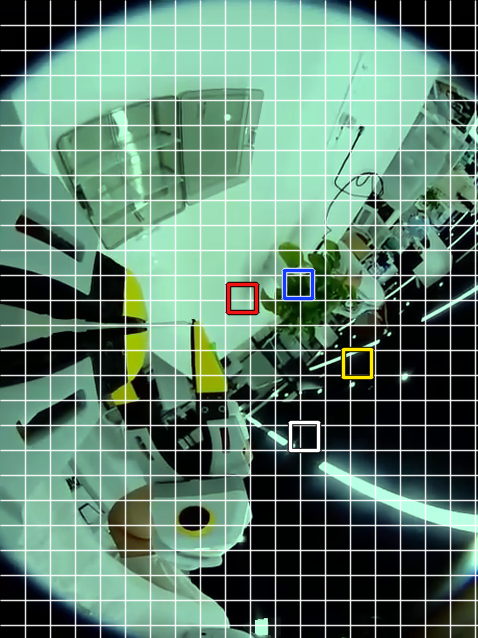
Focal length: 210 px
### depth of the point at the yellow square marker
~4.65 m

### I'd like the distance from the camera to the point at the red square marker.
~0.86 m

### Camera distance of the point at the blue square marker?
~0.63 m

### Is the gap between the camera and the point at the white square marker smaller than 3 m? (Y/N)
N

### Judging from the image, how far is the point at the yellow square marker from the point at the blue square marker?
~5.02 m

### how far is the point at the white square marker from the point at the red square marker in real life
~4.14 m

